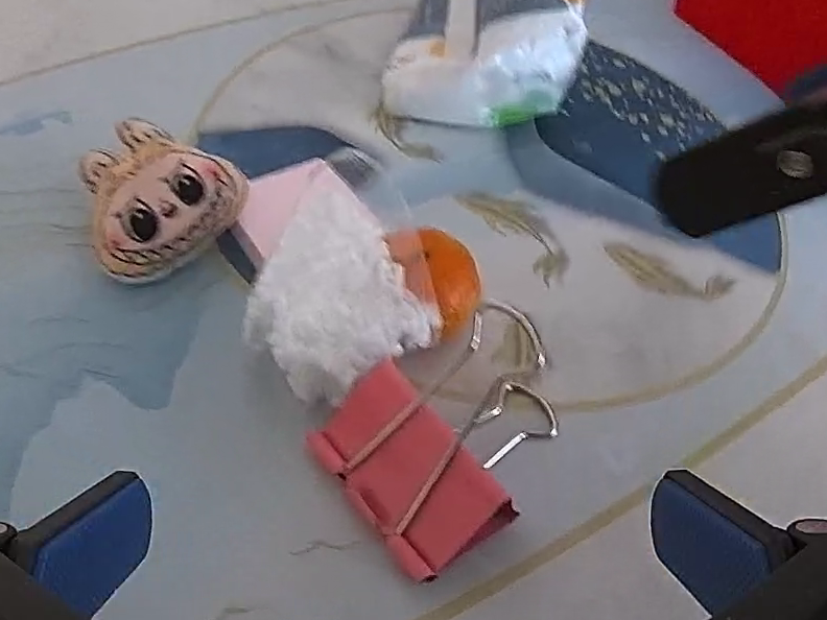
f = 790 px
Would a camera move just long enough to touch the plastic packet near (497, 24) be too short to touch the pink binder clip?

No.

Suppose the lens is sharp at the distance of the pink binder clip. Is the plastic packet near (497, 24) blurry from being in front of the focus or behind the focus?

Behind the focus.

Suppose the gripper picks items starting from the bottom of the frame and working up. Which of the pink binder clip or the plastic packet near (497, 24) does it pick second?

The plastic packet.

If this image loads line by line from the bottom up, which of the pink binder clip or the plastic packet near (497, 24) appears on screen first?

The pink binder clip.

